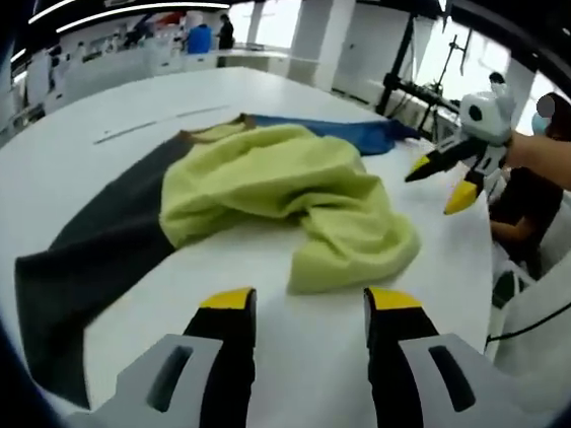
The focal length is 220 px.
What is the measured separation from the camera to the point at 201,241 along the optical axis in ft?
0.567

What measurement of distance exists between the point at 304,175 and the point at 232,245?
84mm

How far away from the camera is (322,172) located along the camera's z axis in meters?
0.178

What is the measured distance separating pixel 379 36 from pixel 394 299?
5090mm

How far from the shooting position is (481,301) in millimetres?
149

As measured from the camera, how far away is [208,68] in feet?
6.179

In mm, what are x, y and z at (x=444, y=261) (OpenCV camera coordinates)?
(177, 57, 191)

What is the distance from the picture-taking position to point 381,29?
114.65 inches

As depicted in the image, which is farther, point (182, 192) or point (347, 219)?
point (182, 192)

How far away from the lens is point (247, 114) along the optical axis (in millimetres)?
366

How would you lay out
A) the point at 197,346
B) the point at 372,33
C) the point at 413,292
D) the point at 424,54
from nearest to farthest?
the point at 197,346
the point at 413,292
the point at 424,54
the point at 372,33

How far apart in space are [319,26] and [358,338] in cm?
448.7

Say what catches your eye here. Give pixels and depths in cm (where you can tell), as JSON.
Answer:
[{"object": "crumpled yellow-green garment", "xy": [281, 189], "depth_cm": 17.7}, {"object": "seated person", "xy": [528, 204]}, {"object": "white table", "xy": [310, 386]}]

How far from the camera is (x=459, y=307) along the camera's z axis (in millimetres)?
147

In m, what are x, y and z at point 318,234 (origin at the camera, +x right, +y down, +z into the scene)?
(0.026, 0.016, 0.165)

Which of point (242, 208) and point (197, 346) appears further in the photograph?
point (242, 208)

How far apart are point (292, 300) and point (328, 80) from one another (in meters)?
4.630

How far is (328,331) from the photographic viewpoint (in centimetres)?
13.5
